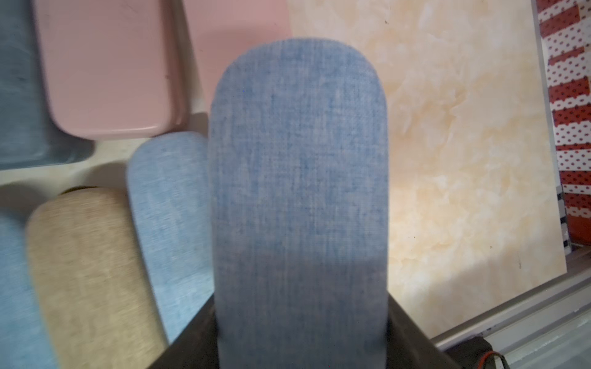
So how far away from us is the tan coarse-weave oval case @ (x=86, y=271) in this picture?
Approximately 13.3 centimetres.
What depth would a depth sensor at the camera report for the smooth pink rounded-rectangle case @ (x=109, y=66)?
Approximately 13.9 centimetres.
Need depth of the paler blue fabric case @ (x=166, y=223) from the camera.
Approximately 13.9 centimetres.
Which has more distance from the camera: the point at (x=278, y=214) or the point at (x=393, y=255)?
The point at (x=393, y=255).
